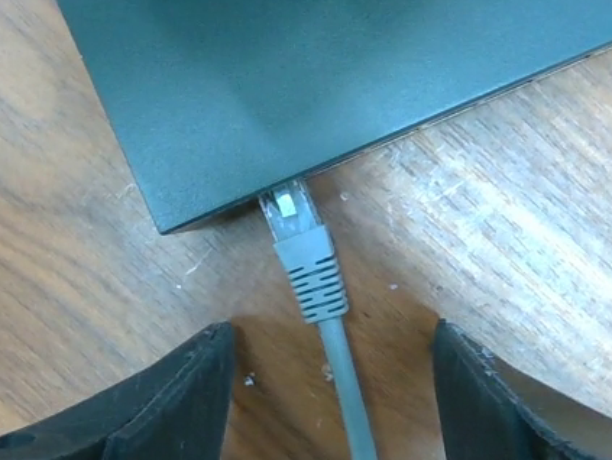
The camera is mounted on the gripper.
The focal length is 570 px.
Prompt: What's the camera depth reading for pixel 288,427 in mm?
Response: 154 millimetres

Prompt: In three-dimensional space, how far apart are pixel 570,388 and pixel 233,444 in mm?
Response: 93 millimetres

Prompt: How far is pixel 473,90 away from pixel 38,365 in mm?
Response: 134 millimetres

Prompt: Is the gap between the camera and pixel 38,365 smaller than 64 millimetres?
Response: No

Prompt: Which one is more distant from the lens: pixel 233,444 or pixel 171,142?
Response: Pixel 233,444

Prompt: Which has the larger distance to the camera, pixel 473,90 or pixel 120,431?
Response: Pixel 473,90

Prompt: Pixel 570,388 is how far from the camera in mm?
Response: 147 millimetres

